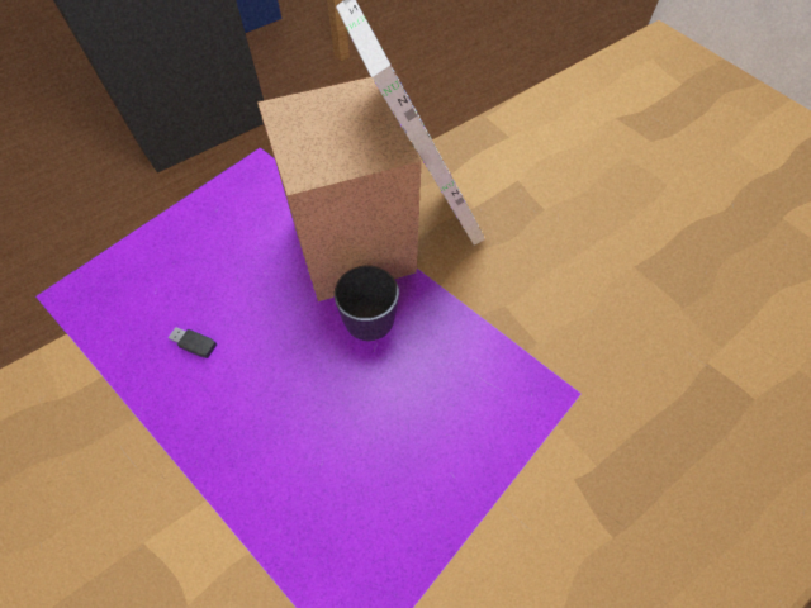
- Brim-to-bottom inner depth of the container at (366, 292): 4 centimetres
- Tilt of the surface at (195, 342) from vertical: 90°
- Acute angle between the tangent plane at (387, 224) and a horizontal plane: 90°
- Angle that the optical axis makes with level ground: 60°
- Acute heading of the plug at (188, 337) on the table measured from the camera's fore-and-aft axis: 68°
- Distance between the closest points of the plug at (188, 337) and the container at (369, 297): 11 centimetres
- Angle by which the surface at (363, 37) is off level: 24°
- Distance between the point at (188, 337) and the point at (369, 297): 17 centimetres
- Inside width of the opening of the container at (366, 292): 5 centimetres
